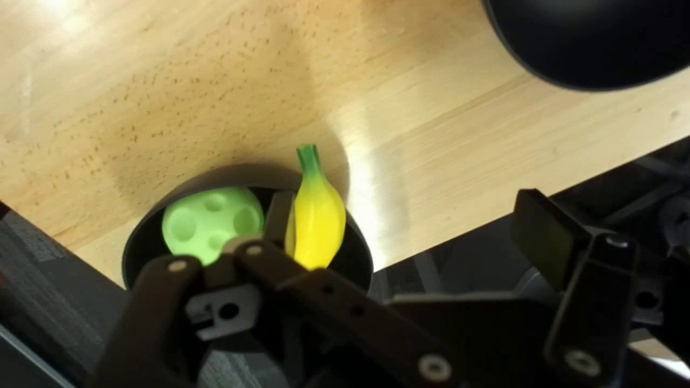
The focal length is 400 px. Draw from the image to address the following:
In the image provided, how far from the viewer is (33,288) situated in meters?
1.484

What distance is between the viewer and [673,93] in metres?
0.286

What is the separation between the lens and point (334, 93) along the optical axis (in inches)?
10.86

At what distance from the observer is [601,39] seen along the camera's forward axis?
248mm

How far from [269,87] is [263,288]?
7.85 inches

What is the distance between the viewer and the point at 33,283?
1.471 m

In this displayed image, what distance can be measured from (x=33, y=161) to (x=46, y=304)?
5.312ft

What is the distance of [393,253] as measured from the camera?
1.183ft

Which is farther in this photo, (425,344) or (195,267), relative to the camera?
(195,267)

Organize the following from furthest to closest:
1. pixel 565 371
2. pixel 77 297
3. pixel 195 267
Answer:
pixel 77 297, pixel 195 267, pixel 565 371

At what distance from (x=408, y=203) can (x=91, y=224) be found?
26.0cm

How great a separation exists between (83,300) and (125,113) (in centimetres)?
160.1

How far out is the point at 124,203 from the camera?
315mm

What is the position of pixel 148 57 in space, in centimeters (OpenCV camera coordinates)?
(-12.7, -8.9, 25.4)

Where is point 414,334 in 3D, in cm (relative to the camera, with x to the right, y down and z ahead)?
(1.3, 2.6, 7.3)

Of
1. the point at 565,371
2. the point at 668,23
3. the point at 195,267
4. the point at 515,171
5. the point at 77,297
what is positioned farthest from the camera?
the point at 77,297

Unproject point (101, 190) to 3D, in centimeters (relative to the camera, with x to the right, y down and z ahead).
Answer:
(-19.0, -0.4, 30.7)

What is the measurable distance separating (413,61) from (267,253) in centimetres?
20.2

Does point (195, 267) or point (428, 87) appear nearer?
point (195, 267)

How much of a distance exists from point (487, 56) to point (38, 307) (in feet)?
6.187

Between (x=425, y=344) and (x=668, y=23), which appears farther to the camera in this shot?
(x=668, y=23)

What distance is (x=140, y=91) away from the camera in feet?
0.871

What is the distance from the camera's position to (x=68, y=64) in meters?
0.252
